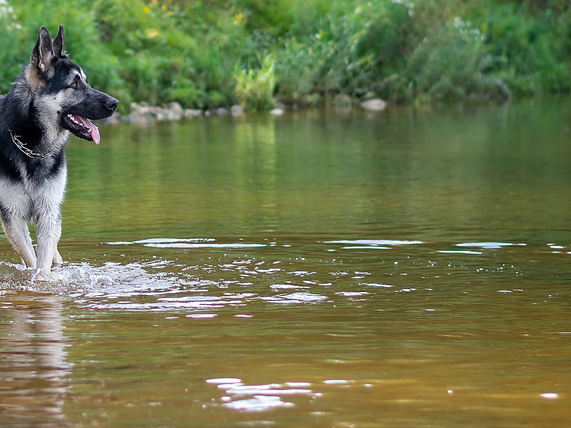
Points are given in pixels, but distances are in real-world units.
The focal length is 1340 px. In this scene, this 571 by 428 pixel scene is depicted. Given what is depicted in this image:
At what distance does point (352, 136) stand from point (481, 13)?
1512 centimetres

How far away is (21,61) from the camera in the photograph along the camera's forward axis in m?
24.8

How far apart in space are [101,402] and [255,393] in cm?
59

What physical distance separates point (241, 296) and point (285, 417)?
2638mm

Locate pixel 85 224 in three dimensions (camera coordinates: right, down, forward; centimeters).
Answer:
(-162, 8, 1074)

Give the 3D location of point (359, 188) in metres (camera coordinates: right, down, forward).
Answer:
(0.73, -0.25, 13.26)

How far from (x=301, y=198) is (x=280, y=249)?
338cm

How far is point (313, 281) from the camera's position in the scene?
781cm

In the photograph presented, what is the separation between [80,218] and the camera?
11135 mm

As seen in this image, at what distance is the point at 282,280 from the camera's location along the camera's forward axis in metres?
7.85

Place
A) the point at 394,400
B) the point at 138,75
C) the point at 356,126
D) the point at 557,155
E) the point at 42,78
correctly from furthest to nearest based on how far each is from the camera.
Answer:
1. the point at 138,75
2. the point at 356,126
3. the point at 557,155
4. the point at 42,78
5. the point at 394,400

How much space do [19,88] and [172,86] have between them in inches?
795

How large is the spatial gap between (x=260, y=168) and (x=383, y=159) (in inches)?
75.2

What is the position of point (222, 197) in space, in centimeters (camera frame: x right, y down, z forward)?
(-59, -16, 1251)

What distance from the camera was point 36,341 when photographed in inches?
241

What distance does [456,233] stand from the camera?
9.95 m

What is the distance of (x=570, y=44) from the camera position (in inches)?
1469

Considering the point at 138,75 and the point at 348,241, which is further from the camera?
the point at 138,75

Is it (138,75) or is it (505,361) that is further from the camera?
(138,75)

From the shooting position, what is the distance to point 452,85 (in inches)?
1266

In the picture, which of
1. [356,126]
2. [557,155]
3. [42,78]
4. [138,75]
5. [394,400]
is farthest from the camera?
[138,75]

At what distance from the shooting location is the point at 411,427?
4.57 m

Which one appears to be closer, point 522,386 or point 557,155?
point 522,386
